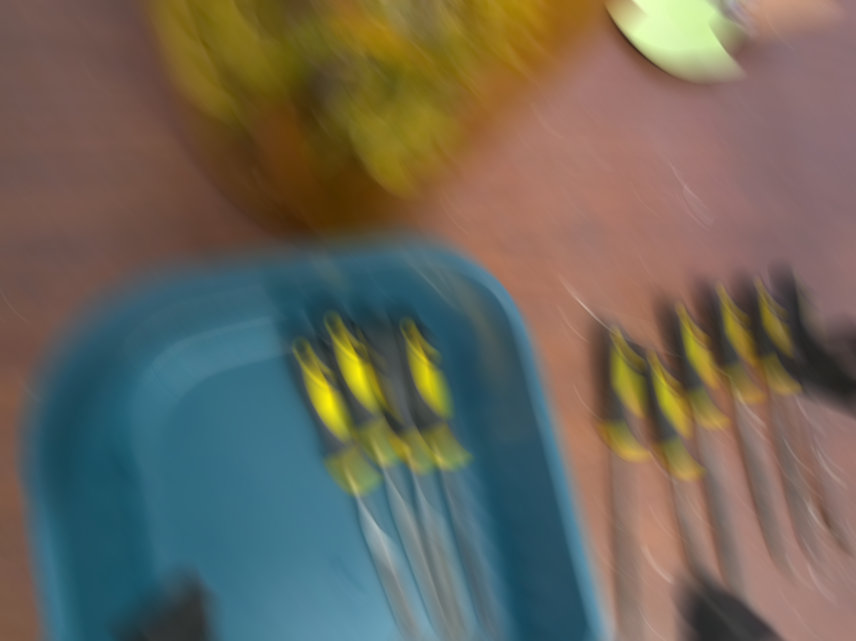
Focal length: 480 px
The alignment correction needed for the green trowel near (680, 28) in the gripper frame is 18.1 cm to the right and 10.4 cm up.
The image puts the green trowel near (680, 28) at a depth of 36.1 cm.
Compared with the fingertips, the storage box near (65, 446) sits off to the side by 11.3 cm to the left.
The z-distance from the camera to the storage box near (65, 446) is 14.5 cm.
